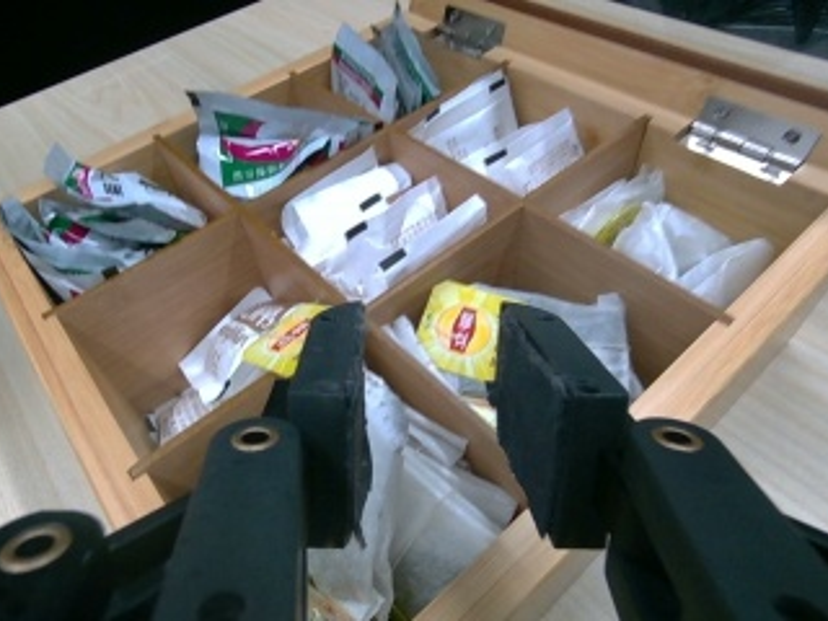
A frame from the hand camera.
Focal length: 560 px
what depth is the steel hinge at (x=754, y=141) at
about 0.196 m
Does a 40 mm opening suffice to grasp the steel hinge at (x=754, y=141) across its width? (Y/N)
Y
